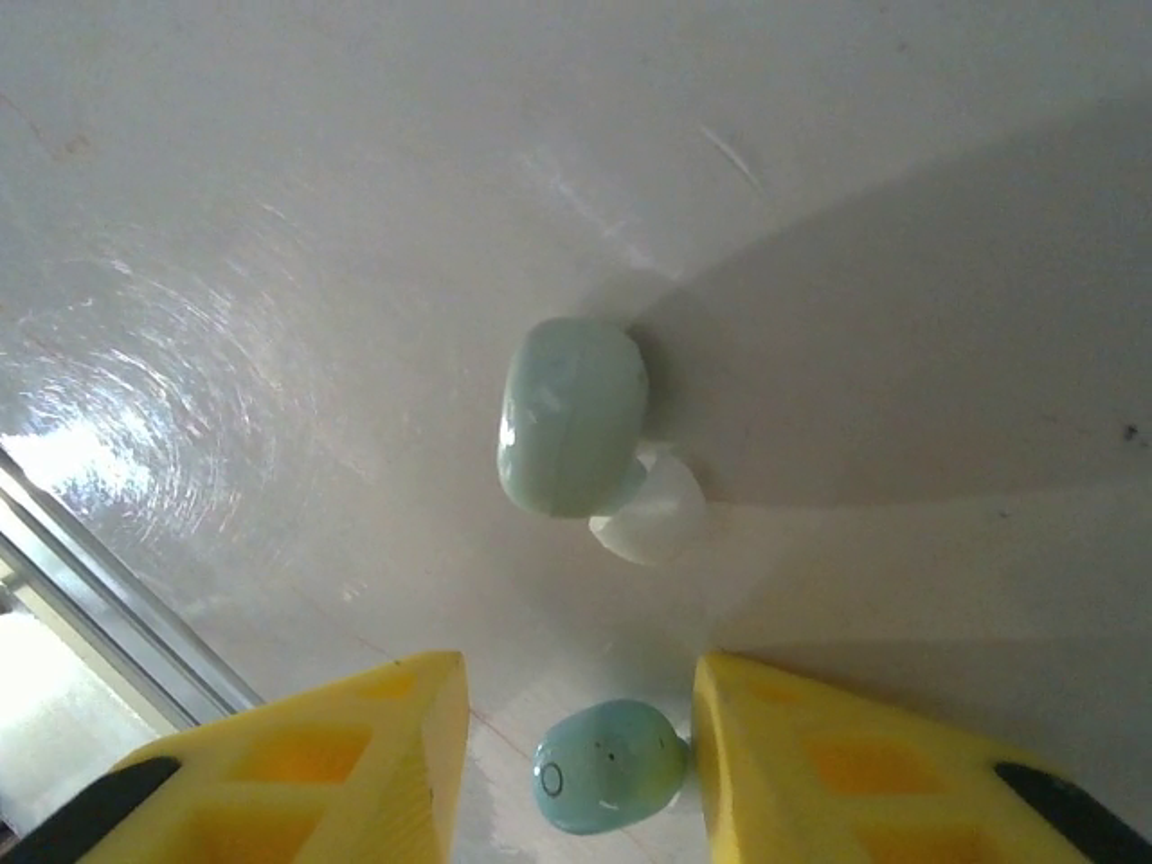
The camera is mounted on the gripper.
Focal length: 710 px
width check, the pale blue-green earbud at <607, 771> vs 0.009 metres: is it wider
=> Yes
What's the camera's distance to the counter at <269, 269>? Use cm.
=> ~9.4 centimetres
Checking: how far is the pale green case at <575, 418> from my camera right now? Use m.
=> ~0.067 metres
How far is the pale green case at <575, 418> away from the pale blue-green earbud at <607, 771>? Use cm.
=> ~4.7 centimetres
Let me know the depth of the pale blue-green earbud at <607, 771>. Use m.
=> ~0.087 metres
